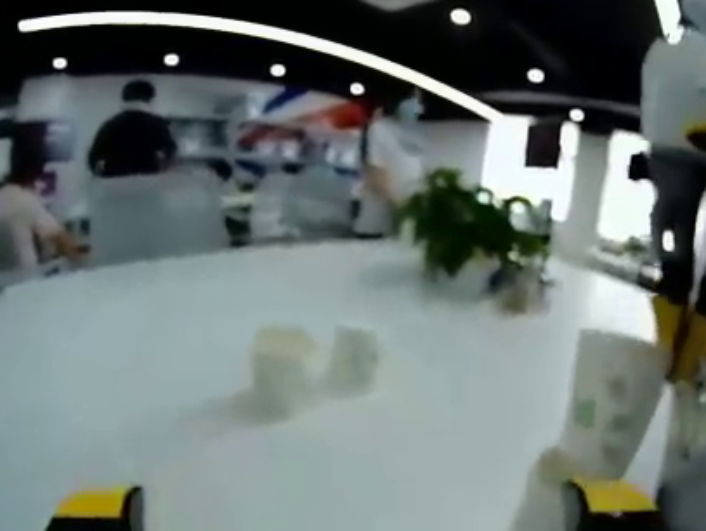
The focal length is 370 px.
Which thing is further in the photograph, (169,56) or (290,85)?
(290,85)

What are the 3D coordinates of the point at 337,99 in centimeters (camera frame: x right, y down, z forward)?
(-24.0, -281.1, 579.9)

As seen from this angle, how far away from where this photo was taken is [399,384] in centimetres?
47.2

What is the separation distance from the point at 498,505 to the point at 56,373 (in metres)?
0.568

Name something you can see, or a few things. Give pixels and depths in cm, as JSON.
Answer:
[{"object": "potted plant", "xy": [467, 226], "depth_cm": 80.6}, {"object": "white table", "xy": [186, 478], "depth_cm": 26.4}]

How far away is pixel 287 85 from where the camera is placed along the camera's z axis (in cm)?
523.0

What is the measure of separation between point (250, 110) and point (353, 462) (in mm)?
5492

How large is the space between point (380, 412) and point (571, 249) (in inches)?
217.04

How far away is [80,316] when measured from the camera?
0.560 meters

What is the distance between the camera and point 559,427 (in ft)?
1.281

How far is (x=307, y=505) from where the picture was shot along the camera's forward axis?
0.844 ft

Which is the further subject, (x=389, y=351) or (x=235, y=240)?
(x=235, y=240)

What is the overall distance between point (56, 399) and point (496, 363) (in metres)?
0.649

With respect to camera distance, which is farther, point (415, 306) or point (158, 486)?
point (415, 306)

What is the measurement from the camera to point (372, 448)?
1.118ft

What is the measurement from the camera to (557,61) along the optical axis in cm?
335.4

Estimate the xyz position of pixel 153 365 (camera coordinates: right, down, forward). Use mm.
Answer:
(-275, 127, 442)

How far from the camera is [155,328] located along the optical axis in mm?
549
